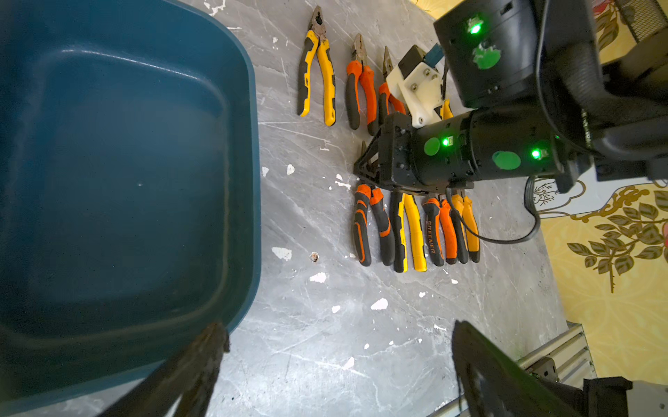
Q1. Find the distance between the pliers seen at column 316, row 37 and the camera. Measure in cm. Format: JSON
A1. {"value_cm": 32.4}

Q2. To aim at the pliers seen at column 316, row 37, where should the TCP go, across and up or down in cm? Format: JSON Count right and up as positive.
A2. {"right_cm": -2.7, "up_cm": 13.3}

